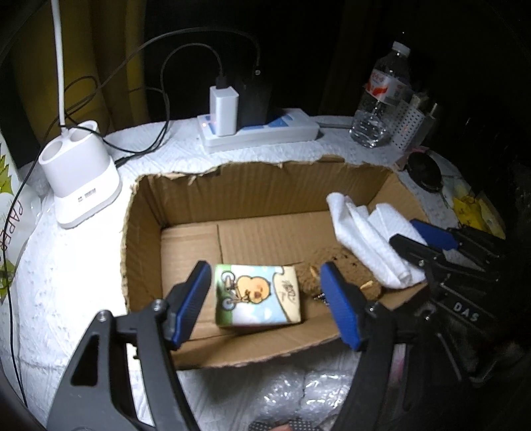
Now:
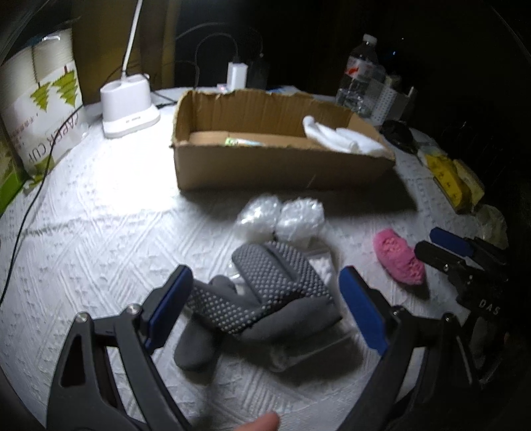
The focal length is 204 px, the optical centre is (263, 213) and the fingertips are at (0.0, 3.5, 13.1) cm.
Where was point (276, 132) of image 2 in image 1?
[288, 211]
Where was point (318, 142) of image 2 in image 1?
[354, 255]
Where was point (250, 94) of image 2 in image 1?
[247, 168]
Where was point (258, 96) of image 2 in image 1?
[261, 169]
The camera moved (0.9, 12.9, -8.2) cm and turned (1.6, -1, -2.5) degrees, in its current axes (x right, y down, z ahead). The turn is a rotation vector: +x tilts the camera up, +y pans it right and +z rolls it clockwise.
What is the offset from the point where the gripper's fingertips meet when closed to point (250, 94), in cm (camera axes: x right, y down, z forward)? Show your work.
Match in image 1: (247, 168)
Lens distortion: too large to triangulate
Depth by eye ≈ 24.0 cm
Right of the camera ≈ -1.8 cm
Down from the camera ≈ -16.0 cm
Offset = (right, down, depth) − fingertips = (-1.8, -16.0, 24.0) − (0.0, 3.5, 13.1) = (-1.8, -19.5, 10.9) cm
Between the fingers? no
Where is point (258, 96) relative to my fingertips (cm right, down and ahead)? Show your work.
Match in image 1: (261, 169)
Lens distortion: too large to triangulate
Depth by eye ≈ 24.5 cm
Right of the camera ≈ -0.7 cm
Down from the camera ≈ -16.0 cm
Offset = (right, down, depth) − fingertips = (-0.7, -16.0, 24.5) − (0.0, 3.5, 13.1) = (-0.7, -19.5, 11.4) cm
Between the fingers? no
